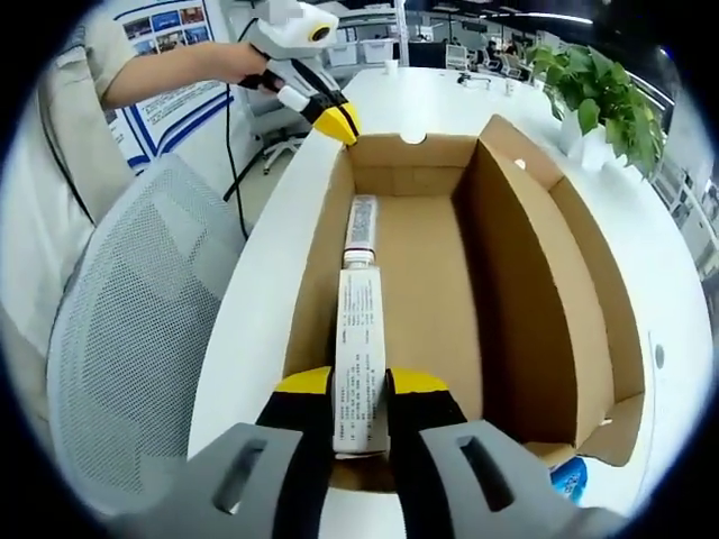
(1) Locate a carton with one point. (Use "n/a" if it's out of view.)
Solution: <360, 357>
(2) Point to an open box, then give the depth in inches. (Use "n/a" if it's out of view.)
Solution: <539, 292>, 4.8 inches
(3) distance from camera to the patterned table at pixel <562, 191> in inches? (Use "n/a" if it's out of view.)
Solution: n/a
